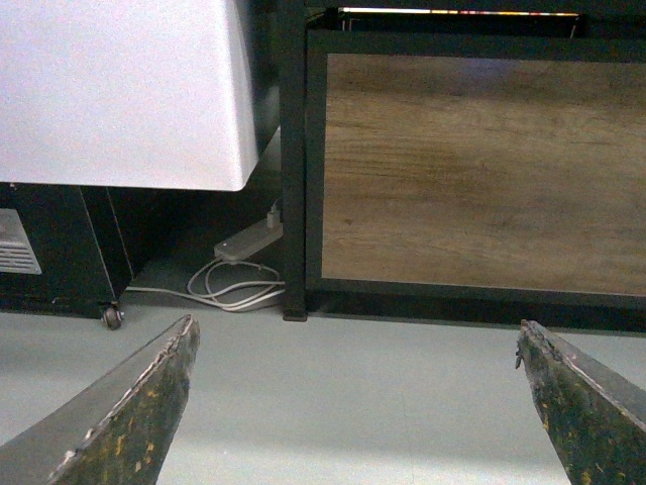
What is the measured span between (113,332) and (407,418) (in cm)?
61.1

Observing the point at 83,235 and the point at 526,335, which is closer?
the point at 526,335

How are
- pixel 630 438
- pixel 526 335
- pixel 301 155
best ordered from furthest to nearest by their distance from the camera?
pixel 301 155 → pixel 526 335 → pixel 630 438

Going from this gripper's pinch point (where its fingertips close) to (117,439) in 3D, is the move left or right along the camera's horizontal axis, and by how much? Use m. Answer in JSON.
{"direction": "left", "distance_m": 0.044}

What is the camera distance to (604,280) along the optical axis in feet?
2.462

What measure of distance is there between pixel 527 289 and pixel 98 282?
853mm

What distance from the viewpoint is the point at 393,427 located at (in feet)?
2.236

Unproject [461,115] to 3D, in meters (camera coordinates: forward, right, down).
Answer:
(0.613, 0.213, -0.200)

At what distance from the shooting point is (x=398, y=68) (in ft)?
1.926

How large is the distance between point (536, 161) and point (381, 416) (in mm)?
498

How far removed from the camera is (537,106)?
0.598 m

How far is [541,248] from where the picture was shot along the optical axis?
72.2 cm

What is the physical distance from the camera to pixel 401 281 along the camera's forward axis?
784mm

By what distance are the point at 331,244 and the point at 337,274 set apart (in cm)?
7.1

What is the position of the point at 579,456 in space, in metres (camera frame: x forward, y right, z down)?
(0.079, 0.051, 0.041)

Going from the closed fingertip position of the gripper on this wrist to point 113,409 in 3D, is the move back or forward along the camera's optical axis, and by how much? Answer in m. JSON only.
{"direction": "back", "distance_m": 0.035}

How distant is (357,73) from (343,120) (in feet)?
0.237

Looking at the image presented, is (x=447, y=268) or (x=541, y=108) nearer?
(x=541, y=108)

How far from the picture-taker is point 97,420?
6.4 cm

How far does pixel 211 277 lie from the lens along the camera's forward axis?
957 mm

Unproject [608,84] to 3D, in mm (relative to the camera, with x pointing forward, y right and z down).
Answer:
(578, 414, -235)

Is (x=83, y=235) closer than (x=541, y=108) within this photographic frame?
No

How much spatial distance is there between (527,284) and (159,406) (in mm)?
806

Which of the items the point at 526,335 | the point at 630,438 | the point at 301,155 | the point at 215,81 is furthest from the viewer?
the point at 301,155

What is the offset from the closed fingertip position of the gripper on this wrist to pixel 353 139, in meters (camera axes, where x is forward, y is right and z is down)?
(0.545, 0.041, -0.192)

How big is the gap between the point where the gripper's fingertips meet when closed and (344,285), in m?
0.705

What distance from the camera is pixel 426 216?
70.6cm
